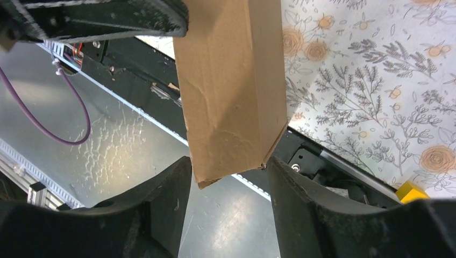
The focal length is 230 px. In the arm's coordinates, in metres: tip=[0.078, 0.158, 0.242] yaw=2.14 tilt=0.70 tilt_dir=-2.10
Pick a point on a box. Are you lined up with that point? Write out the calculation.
Box: pixel (228, 52)
Where the gripper would land, going straight down: (249, 140)
Error right in the picture ≈ -0.017 m
Error up in the picture ≈ 0.069 m
Picture right, in the arm's axes = (cos(yaw), sin(yaw)) = (cos(2.14), sin(2.14)) = (-0.539, 0.842)
Picture up, in the arm's axes = (-sin(yaw), cos(yaw)) = (-0.842, -0.539)
Move = error right × picture right + error up × picture up = -0.017 × (-0.539, 0.842) + 0.069 × (-0.842, -0.539) = (-0.049, -0.052) m
Goal = tip + move = (0.078, 0.158) + (-0.049, -0.052) = (0.029, 0.106) m
Distance to move = √((-0.049)² + (-0.052)²) = 0.071 m
Lined up (within 0.02 m)? 0.071 ≥ 0.02, so no
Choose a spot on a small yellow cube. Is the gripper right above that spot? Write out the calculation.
Small yellow cube: pixel (409, 193)
Where the gripper would land, going straight down: (249, 140)
Error right in the picture ≈ 0.176 m
Error up in the picture ≈ -0.107 m
Picture right, in the arm's axes = (cos(yaw), sin(yaw)) = (cos(2.14), sin(2.14)) = (-0.539, 0.842)
Picture up, in the arm's axes = (-sin(yaw), cos(yaw)) = (-0.842, -0.539)
Move = error right × picture right + error up × picture up = 0.176 × (-0.539, 0.842) + (-0.107) × (-0.842, -0.539) = (-0.005, 0.206) m
Goal = tip + move = (0.078, 0.158) + (-0.005, 0.206) = (0.073, 0.364) m
Distance to move = √((-0.005)² + 0.206²) = 0.206 m
Lined up (within 0.02 m)? 0.206 ≥ 0.02, so no
